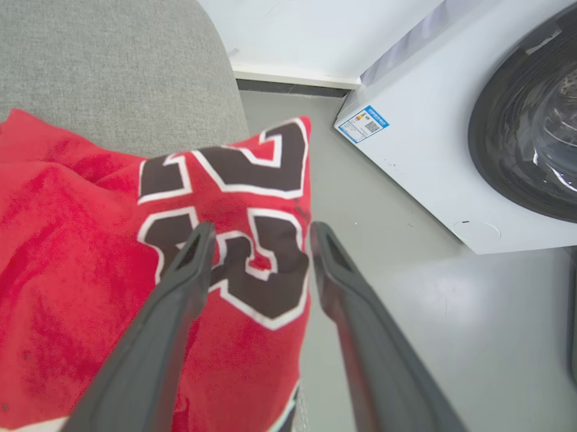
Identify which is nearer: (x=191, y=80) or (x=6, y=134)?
(x=6, y=134)

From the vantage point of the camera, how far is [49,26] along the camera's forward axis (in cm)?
17.0

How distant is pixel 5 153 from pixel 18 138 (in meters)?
0.010

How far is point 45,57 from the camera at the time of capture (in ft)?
0.539

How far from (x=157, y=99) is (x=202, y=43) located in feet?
0.255

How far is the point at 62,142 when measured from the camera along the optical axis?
0.142 meters

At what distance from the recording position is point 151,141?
19.0 cm

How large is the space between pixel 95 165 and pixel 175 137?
2.45 inches

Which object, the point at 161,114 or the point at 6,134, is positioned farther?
the point at 161,114

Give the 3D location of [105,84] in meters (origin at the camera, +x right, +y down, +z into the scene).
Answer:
(-0.122, -0.088, 0.181)

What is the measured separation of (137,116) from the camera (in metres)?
0.188

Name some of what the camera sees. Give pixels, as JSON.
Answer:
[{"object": "washing machine", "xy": [416, 156]}, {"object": "floor", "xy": [416, 318]}]

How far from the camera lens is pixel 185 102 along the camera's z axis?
8.37 inches

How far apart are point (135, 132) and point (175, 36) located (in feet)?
0.328

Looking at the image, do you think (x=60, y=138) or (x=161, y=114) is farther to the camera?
(x=161, y=114)

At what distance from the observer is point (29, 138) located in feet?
0.445

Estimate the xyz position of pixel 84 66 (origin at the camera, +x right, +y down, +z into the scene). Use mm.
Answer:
(-134, -99, 176)

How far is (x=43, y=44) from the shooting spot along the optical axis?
0.165 metres
